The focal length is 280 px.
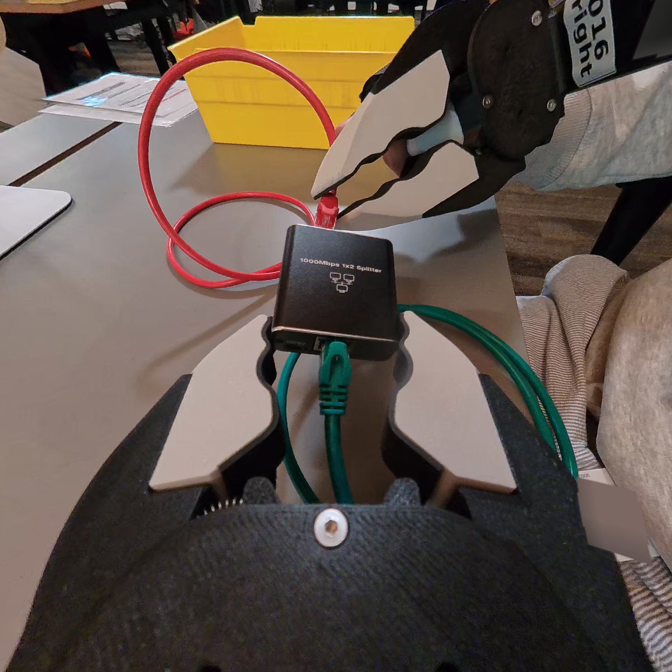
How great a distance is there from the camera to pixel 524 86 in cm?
15.4

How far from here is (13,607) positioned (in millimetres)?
131

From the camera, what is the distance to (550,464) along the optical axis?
6.4 centimetres

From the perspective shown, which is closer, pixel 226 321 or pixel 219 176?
pixel 226 321

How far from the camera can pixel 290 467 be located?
5.76 inches

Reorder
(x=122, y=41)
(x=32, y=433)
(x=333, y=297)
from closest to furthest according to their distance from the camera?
(x=333, y=297)
(x=32, y=433)
(x=122, y=41)

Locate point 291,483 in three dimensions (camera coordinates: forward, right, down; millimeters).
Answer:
(158, -25, 82)

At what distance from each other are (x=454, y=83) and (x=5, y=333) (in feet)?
1.179

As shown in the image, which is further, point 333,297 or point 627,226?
point 627,226

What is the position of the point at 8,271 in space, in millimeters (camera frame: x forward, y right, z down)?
(265, -308, -60)

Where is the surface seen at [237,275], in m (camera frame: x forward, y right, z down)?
(0.236, -0.082, -0.050)

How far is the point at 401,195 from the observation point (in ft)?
0.535

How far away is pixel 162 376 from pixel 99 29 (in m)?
2.634

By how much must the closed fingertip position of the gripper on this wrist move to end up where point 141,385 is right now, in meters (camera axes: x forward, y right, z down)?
(0.051, -0.134, 0.044)

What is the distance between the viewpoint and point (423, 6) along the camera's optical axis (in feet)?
4.571

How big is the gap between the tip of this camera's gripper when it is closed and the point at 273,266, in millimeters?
128

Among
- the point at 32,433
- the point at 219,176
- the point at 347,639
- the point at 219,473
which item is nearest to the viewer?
the point at 347,639

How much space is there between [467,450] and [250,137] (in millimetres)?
483

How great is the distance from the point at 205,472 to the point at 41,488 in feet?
0.581

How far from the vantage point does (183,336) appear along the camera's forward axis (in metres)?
0.219

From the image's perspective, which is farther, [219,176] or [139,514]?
[219,176]

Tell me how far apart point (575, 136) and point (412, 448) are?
0.311 metres

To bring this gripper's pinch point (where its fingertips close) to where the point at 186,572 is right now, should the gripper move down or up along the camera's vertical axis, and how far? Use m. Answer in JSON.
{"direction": "down", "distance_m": 0.047}

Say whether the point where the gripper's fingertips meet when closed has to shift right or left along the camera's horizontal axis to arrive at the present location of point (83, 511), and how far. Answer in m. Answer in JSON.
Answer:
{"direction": "left", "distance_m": 0.049}

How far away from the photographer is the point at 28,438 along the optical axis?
0.176m

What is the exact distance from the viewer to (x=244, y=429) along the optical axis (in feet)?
0.237

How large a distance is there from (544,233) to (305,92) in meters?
1.702
